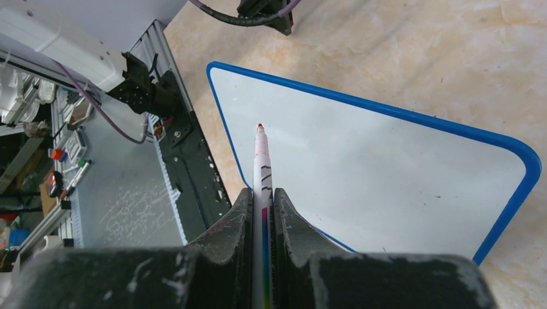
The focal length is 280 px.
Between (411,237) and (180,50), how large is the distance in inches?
25.16

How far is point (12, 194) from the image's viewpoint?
8.896 feet

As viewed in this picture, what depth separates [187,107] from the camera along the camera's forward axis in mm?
607

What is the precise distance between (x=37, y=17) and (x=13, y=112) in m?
1.11

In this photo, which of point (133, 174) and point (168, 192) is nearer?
point (168, 192)

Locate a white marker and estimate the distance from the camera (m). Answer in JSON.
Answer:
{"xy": [262, 164], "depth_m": 0.150}

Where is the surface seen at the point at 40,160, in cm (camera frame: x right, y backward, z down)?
(-237.7, -280.4, 4.2)

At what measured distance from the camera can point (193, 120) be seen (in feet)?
1.92

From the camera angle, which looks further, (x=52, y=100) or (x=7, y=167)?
(x=7, y=167)

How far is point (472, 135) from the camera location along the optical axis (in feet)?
0.52

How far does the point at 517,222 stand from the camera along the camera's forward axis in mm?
280

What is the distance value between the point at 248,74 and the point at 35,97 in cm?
135.5

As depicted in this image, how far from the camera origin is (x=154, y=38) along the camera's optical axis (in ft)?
2.44

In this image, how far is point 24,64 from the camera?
70.6cm

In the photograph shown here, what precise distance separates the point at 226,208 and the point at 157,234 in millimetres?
187

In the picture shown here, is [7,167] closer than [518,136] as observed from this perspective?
No

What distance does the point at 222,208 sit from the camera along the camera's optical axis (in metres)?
0.49

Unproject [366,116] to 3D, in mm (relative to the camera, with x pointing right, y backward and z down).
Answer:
(67, -202, -29)
